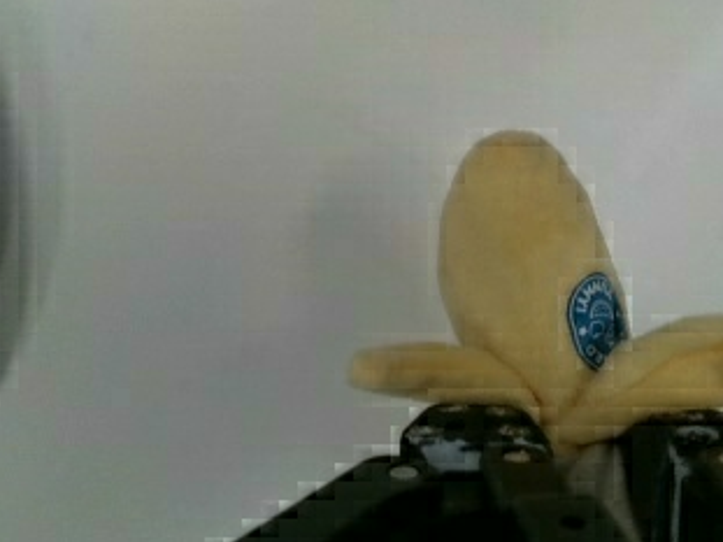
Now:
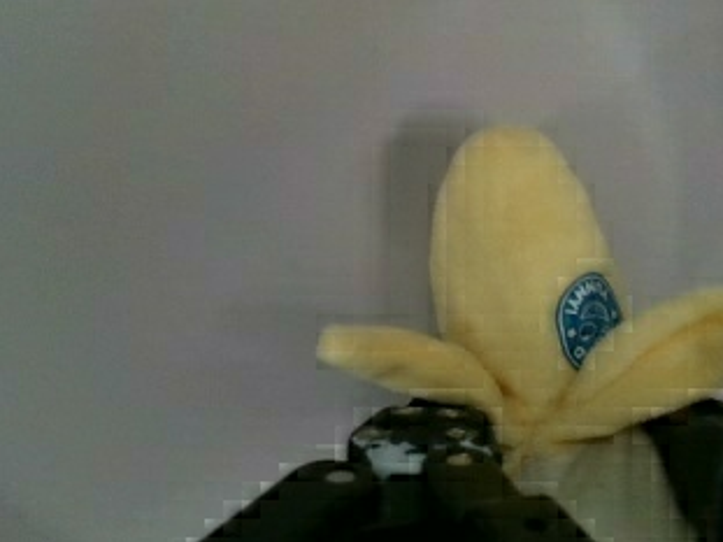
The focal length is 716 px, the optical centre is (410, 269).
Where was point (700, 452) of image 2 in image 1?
on the gripper
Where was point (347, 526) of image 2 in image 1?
on the gripper
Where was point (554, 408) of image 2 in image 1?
moved
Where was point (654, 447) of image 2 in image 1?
moved
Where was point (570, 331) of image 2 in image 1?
moved
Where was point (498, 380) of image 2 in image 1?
moved
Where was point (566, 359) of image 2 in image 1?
moved
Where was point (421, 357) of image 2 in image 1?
moved
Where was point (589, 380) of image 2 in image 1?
moved
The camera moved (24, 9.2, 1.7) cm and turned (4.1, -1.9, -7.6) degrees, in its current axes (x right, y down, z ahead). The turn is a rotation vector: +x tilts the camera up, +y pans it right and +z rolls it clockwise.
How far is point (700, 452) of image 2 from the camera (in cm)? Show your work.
Same point in image 1: it moves with the camera, so can't triangulate
Depth by eye ~ 13.5 cm
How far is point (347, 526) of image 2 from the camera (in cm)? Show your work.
Same point in image 1: it moves with the camera, so can't triangulate
Depth by eye ~ 9.9 cm
